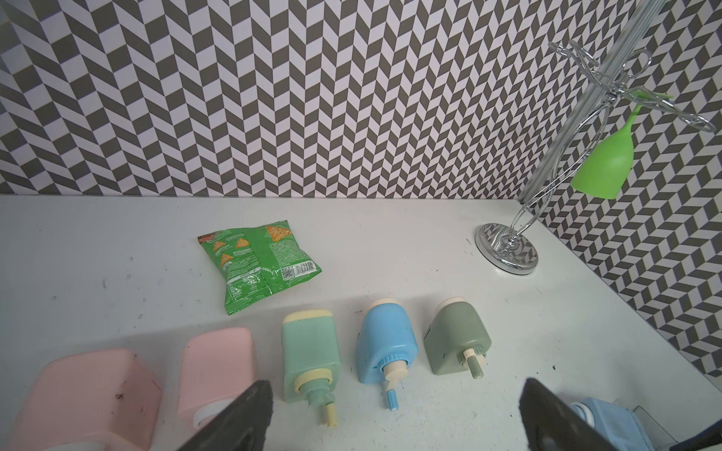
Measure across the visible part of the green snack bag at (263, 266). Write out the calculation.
Real size ≈ 10.9 cm
Opposite edges: (248, 227), (274, 293)
Size in pixels = √((274 - 248)² + (293 - 227)²) = 71 px
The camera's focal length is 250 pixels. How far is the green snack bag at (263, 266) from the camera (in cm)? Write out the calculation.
Distance = focal length · real size / size in pixels = 250 · 10.9 / 71 = 38.4 cm
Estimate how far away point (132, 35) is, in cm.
33.3
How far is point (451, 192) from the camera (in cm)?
72.4
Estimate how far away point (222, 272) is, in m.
0.352
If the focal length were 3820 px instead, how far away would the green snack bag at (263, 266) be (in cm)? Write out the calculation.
Distance = focal length · real size / size in pixels = 3820 · 10.9 / 71 = 586.5 cm
